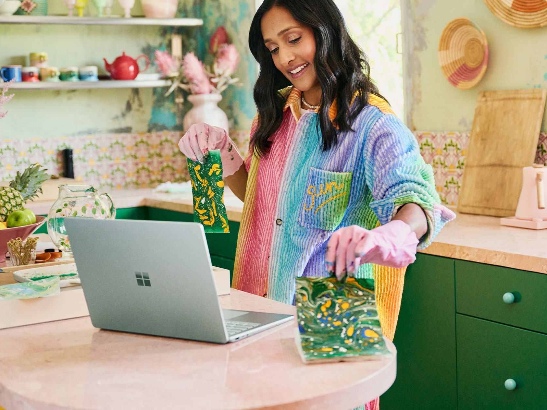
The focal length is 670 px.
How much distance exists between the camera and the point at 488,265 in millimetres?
1992

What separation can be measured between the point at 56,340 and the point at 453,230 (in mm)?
1564

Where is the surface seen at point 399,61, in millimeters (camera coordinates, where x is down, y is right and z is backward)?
(-690, 607, -3213)

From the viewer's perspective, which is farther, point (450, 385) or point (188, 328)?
point (450, 385)

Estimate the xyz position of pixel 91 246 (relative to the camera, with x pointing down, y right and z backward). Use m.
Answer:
(0.07, -0.29, -1.08)

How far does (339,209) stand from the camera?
5.20 ft

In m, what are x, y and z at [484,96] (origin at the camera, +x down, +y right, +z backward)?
(-0.43, 0.83, -2.63)

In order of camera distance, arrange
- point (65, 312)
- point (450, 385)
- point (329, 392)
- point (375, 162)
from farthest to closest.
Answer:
point (450, 385), point (375, 162), point (65, 312), point (329, 392)

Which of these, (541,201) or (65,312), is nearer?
(65,312)

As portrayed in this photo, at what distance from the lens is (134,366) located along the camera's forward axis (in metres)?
0.96

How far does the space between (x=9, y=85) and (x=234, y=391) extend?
10.6 feet

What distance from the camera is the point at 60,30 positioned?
4.07 meters

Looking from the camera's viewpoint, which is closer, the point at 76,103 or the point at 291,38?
the point at 291,38

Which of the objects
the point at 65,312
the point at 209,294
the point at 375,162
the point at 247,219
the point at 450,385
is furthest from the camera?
the point at 450,385

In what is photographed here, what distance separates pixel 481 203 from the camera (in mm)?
2619

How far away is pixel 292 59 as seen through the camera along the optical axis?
1665 mm

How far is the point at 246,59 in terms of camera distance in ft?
13.4

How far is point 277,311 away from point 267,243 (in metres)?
0.51

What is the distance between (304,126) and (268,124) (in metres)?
0.14

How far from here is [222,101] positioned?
4.36 m

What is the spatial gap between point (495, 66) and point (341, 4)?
1.14 metres

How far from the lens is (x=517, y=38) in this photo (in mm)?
2503

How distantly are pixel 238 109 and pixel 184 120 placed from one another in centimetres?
35
